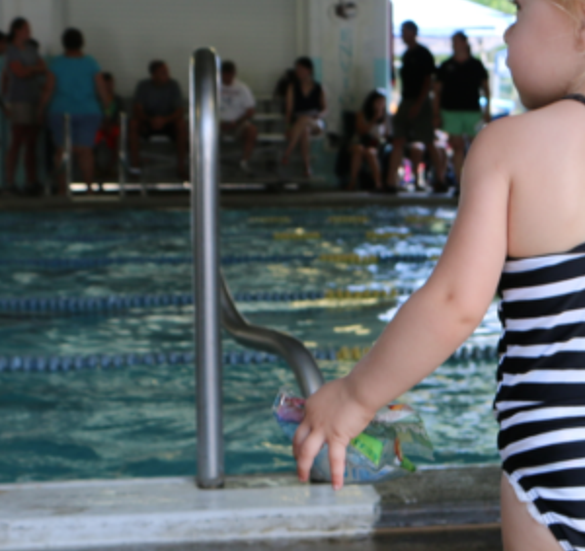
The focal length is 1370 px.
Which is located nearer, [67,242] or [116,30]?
[67,242]

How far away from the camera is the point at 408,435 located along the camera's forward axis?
1.91 m

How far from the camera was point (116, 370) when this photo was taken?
213 inches

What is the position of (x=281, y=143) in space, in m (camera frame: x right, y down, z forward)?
(-0.13, -1.60, 16.83)

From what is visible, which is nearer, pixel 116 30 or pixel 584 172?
pixel 584 172

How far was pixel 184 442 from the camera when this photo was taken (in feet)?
14.6

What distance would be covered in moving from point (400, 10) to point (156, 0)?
11.3 ft

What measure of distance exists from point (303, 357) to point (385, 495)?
398 mm

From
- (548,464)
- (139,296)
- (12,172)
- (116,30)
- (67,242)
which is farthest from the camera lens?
(116,30)

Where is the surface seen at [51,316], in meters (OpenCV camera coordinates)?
(-1.20, 0.21, 6.88)

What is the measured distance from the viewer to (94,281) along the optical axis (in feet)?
26.9

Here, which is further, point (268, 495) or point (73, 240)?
point (73, 240)

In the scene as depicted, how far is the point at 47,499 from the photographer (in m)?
2.80

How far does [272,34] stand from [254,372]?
1282 centimetres

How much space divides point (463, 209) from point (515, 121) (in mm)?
101

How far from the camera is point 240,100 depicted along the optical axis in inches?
629

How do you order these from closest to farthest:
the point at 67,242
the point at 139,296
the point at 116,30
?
the point at 139,296 < the point at 67,242 < the point at 116,30

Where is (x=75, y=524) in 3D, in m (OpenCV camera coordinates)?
(-0.43, 0.49, 2.67)

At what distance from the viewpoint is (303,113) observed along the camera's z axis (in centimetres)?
1607

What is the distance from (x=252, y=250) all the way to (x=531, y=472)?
8.79 m

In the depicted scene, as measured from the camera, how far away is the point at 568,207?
1352 mm

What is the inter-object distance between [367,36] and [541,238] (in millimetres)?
16530

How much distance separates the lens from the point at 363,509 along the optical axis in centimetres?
274
